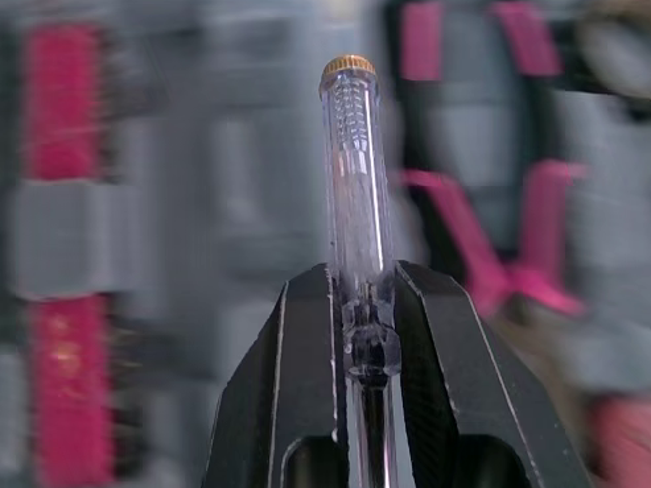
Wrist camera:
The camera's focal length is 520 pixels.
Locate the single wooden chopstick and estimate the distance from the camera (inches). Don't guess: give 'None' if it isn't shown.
None
